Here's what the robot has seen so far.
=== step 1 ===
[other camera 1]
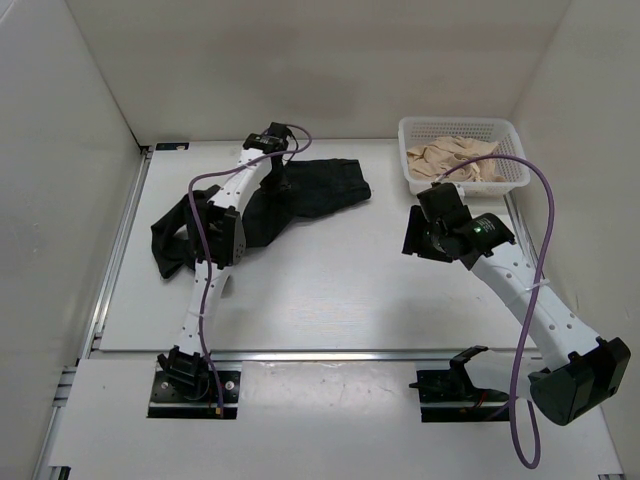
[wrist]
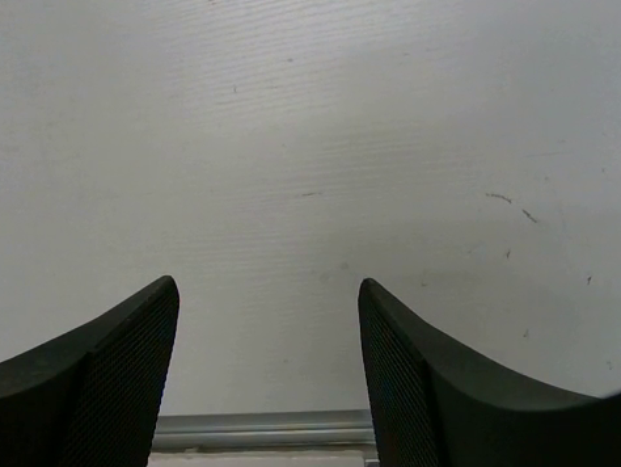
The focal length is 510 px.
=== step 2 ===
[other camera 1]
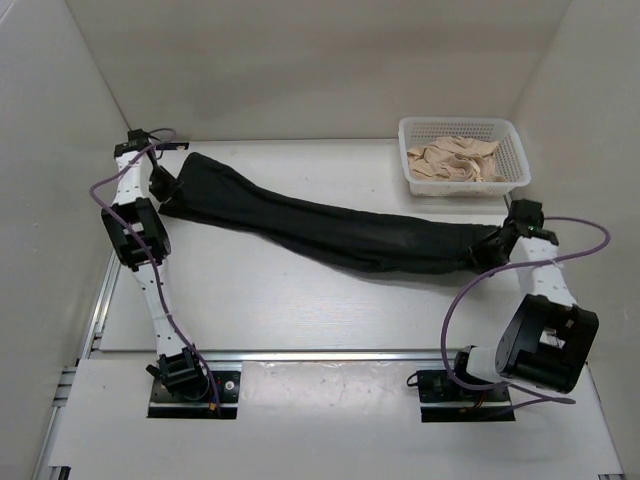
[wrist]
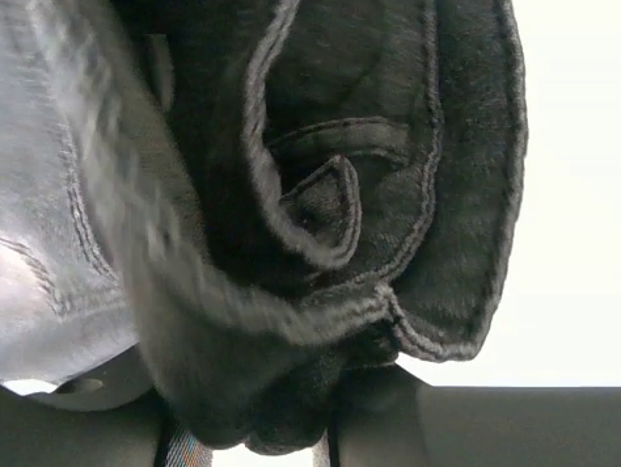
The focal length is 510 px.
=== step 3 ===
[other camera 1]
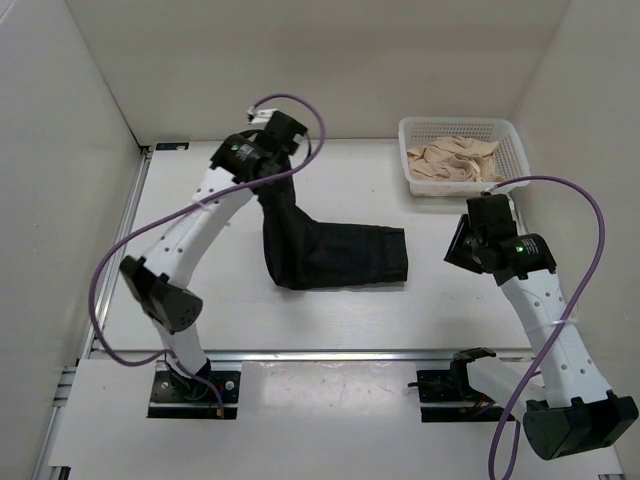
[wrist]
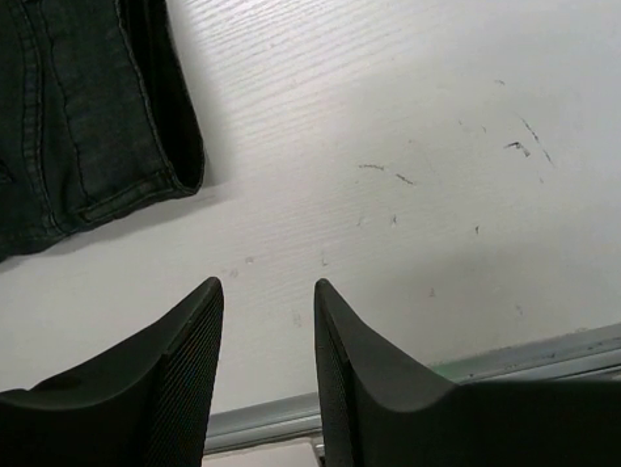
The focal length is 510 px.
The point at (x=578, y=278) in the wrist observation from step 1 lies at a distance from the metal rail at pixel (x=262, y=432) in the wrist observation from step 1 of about 24 centimetres.
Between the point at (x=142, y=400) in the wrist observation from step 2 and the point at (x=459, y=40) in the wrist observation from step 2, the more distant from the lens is the point at (x=459, y=40) in the wrist observation from step 2.
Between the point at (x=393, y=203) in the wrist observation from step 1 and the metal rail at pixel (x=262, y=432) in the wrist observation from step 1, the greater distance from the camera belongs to the metal rail at pixel (x=262, y=432) in the wrist observation from step 1.
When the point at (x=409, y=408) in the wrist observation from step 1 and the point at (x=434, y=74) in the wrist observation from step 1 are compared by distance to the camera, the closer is the point at (x=409, y=408) in the wrist observation from step 1.
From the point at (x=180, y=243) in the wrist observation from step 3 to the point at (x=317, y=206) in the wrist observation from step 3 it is 10 centimetres.
